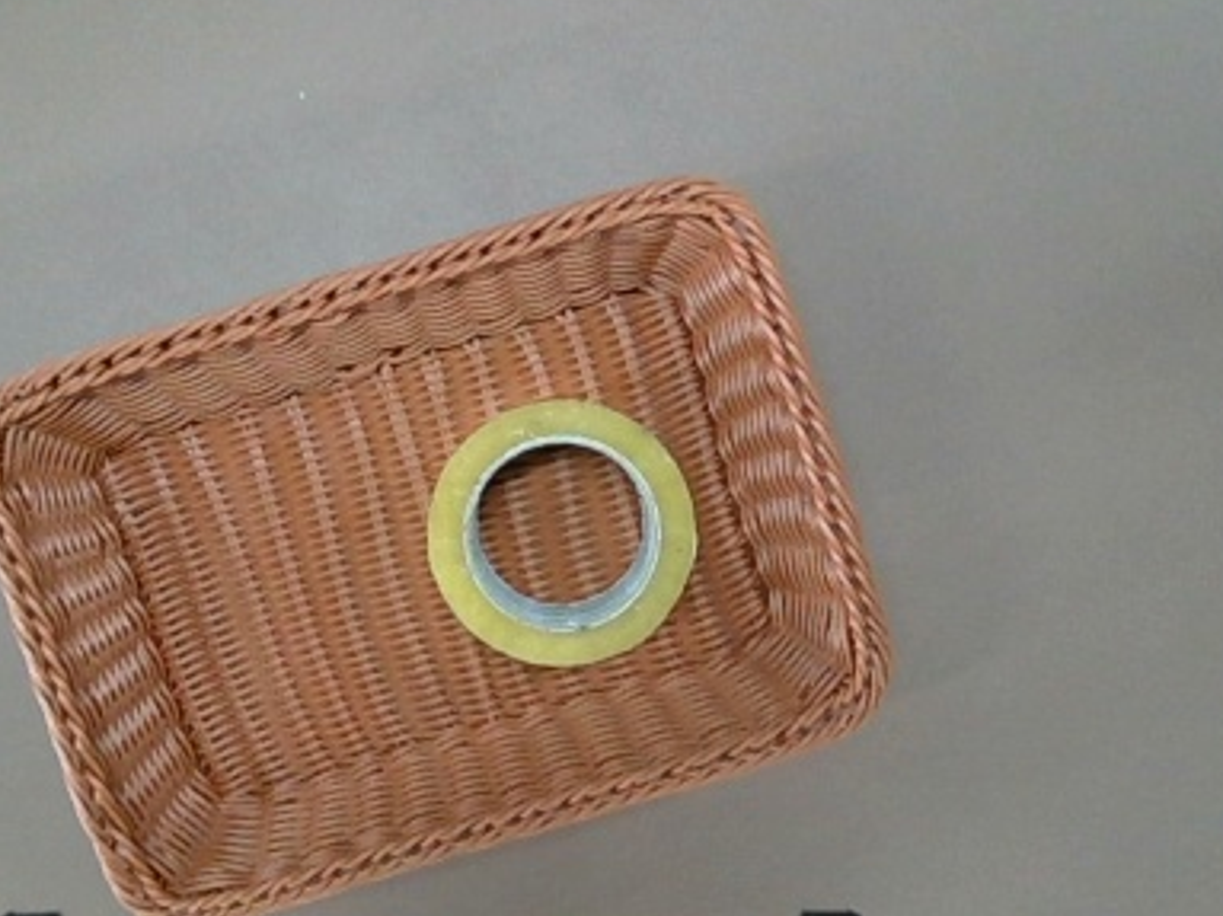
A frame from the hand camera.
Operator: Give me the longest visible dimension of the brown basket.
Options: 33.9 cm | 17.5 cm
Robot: 33.9 cm
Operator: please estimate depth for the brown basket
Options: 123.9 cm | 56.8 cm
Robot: 56.8 cm
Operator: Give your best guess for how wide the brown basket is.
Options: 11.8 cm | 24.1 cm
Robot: 24.1 cm
